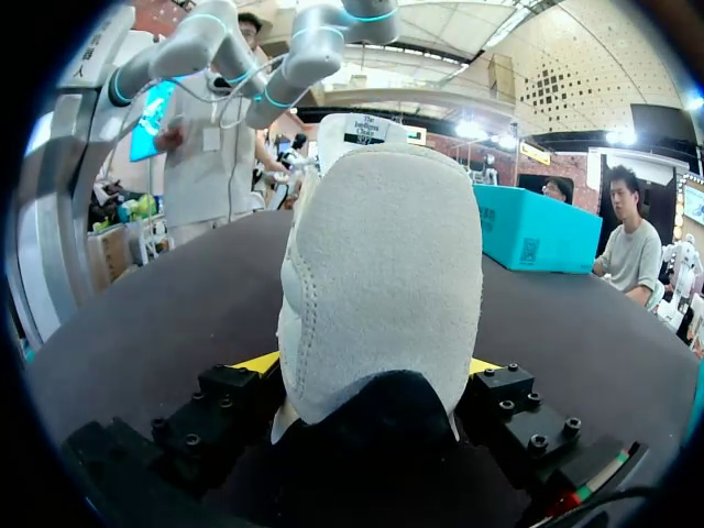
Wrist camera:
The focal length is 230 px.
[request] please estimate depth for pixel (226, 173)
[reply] 77.0 centimetres
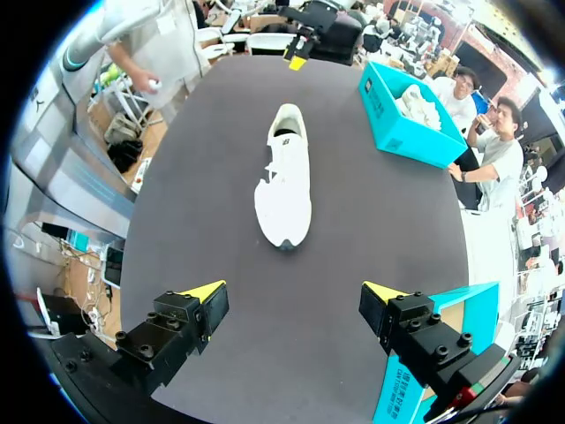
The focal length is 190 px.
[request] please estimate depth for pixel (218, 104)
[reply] 48.5 centimetres
